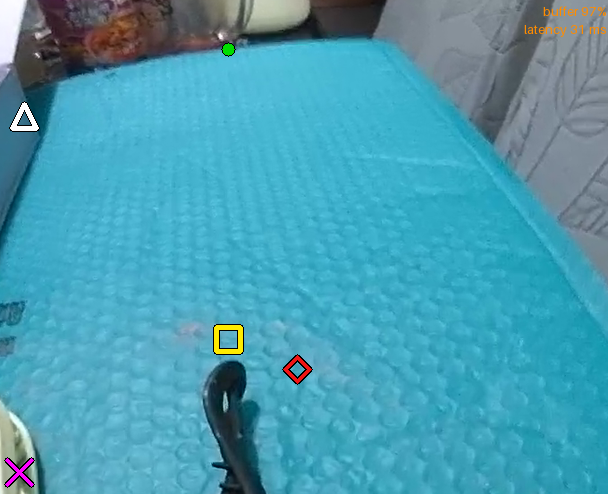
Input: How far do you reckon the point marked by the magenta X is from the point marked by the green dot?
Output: 0.355 m
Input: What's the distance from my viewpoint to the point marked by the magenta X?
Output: 0.130 m
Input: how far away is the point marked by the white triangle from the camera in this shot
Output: 0.318 m
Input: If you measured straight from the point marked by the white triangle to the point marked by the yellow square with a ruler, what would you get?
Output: 0.236 m
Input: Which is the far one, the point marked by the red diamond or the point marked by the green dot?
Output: the point marked by the green dot
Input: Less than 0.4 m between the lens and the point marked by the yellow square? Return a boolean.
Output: true
